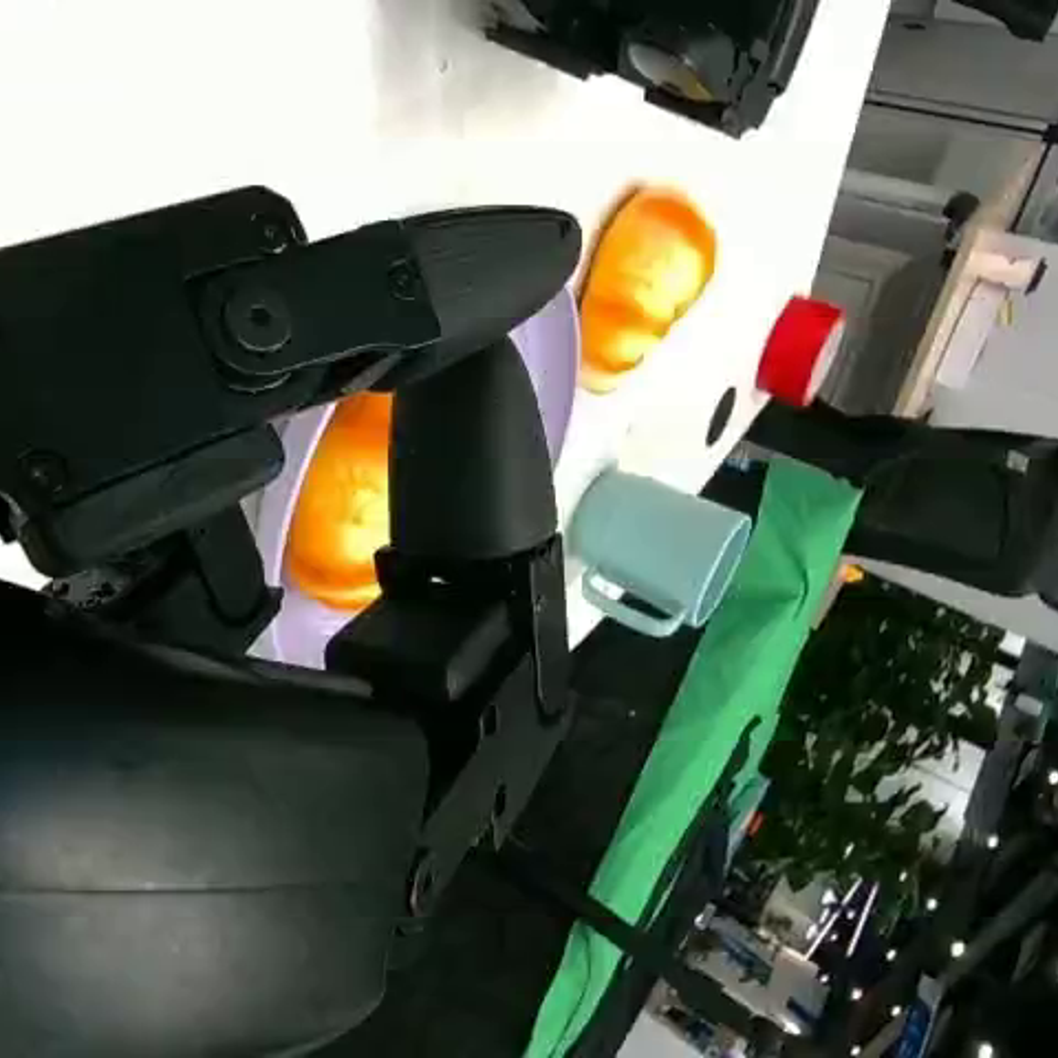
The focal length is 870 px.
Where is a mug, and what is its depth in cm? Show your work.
Position in the image: (651, 552)
Edges: (622, 623), (675, 490)
Apparent span = √((675 - 622)² + (623 - 490)²) = 143 px
Real span ≈ 9.2 cm
Distance from the camera = focal length · real span / apparent span = 870 · 9.2 / 143 = 56.0 cm
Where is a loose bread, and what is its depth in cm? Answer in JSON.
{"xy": [651, 254], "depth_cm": 41.1}
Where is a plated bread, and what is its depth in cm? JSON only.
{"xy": [344, 510], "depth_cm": 31.0}
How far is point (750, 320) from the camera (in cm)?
70.2
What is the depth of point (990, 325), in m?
1.821
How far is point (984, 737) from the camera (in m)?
4.302
